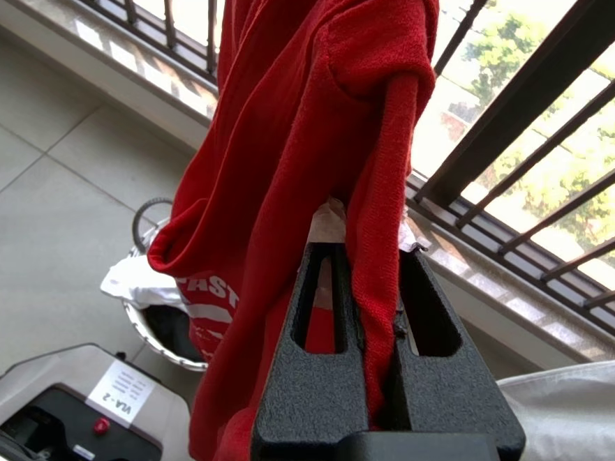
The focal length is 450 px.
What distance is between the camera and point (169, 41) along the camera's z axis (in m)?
1.21

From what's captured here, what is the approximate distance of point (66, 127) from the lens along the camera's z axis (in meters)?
1.39

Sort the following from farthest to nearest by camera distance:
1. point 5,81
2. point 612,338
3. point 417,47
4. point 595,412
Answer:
1. point 5,81
2. point 612,338
3. point 595,412
4. point 417,47

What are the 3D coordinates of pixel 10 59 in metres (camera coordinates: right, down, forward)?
(-0.947, -0.546, 1.464)

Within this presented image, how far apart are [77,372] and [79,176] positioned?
64.2 centimetres

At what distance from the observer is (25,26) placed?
134.4 centimetres

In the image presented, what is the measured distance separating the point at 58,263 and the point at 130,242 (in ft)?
0.61

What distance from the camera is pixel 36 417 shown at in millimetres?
879

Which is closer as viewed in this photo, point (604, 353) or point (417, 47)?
point (417, 47)

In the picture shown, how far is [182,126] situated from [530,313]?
105.3 cm

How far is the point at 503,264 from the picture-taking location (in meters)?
1.08

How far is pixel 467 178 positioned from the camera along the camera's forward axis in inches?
40.29

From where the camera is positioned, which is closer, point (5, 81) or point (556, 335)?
point (556, 335)

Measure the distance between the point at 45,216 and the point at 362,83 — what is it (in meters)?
1.36

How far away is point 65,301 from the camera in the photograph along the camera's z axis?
116.8cm

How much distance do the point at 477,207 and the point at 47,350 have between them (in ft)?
3.56

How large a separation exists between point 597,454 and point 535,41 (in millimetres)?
632

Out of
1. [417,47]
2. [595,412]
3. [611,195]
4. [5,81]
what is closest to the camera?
[417,47]

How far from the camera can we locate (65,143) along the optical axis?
53.86 inches

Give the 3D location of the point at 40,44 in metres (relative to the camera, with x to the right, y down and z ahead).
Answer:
(-0.796, -0.555, 1.370)

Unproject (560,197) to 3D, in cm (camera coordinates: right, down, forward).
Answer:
(53.0, -6.9, 92.8)

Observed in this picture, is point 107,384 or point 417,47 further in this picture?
point 107,384

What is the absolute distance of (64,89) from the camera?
1.45 meters
